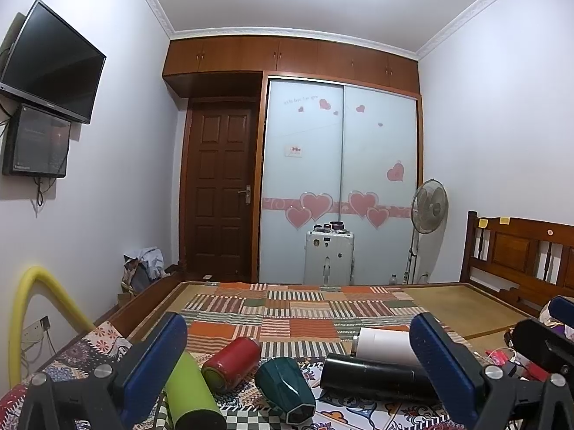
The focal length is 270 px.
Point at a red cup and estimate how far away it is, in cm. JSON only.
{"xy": [233, 362], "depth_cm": 37.9}
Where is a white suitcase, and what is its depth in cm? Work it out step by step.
Location: (327, 258)
Opposite edges: (305, 257), (352, 259)
Span in pixels = sqrt((352 - 305)**2 + (259 - 257)**2) = 47 px
Actual span ~ 35.9 cm
Distance = focal length * actual span / span in pixels = 270 * 35.9 / 47 = 206.2 cm
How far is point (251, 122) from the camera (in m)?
2.763
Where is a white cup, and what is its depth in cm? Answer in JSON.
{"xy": [385, 345], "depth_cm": 40.4}
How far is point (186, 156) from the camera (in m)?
2.751
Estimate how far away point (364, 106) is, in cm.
225.8
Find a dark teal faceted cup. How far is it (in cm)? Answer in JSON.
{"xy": [287, 391], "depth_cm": 30.8}
